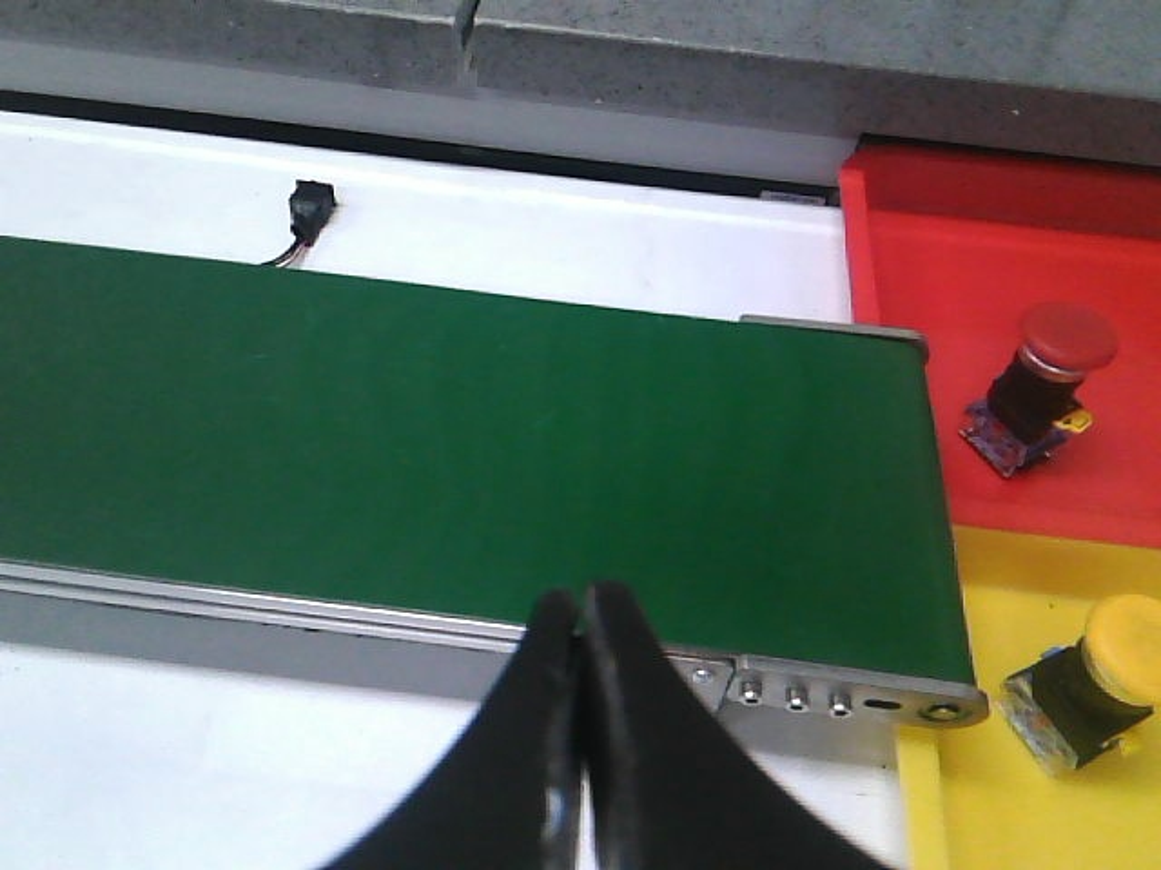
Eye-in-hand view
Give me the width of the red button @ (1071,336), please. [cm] My estimate is 3.6 centimetres.
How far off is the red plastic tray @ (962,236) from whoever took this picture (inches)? I'd estimate 20.6 inches.
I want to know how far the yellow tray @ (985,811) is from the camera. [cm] 32.3 centimetres.
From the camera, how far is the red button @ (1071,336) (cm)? 36.6 centimetres or so.
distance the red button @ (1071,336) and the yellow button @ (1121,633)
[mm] 130 millimetres
